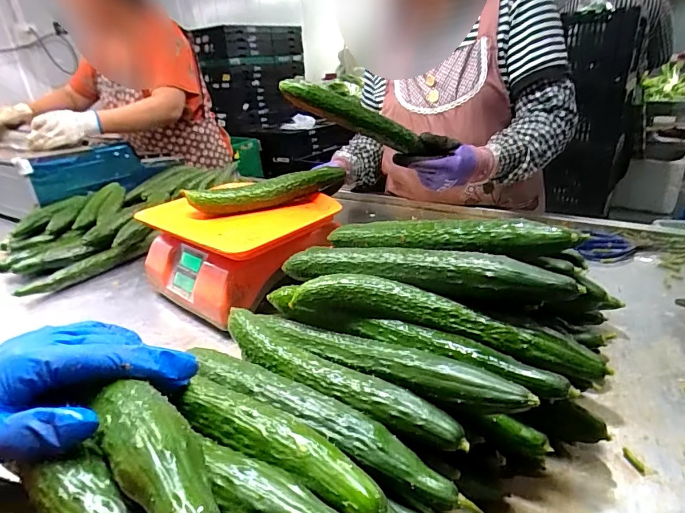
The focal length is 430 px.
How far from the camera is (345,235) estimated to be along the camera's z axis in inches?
20.00

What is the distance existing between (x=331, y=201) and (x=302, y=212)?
0.052 m

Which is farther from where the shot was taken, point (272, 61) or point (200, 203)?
point (272, 61)

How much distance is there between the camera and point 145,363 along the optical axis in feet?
0.849

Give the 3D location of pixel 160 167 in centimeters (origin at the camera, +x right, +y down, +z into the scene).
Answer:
(-56.2, -27.5, 132.7)

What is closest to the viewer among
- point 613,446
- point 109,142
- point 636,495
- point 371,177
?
point 636,495

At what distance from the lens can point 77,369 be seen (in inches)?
9.50

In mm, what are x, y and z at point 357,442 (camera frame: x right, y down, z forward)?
(10, 125, 289)

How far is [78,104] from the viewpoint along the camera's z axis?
5.164 ft

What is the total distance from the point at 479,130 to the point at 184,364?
732 mm

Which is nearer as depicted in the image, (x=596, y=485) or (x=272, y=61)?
(x=596, y=485)

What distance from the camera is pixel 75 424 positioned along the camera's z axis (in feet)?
0.696

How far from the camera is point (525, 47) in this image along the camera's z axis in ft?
2.325

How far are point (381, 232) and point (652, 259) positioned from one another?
1.504 ft

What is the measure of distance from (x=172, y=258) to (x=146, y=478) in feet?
1.817

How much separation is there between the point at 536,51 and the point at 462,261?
1.779 feet

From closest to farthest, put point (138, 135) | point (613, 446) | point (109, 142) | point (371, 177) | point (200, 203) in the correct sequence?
point (613, 446)
point (200, 203)
point (371, 177)
point (109, 142)
point (138, 135)

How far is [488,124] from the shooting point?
807mm

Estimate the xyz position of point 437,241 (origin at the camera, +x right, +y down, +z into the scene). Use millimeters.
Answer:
(93, -15, 420)

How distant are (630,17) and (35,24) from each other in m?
2.596

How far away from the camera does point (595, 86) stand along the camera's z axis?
123.8cm

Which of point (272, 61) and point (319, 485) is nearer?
point (319, 485)

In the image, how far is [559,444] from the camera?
375 millimetres
